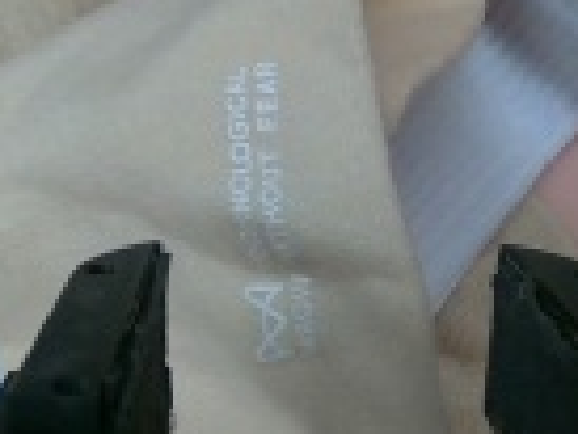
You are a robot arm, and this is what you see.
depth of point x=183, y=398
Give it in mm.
around 139 mm
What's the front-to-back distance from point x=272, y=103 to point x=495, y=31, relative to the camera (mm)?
around 47 mm
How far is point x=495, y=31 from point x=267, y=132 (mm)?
around 66 mm
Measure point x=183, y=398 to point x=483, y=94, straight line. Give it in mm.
around 78 mm
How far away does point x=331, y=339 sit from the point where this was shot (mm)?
around 124 mm
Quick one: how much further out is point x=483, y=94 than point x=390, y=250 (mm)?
around 50 mm
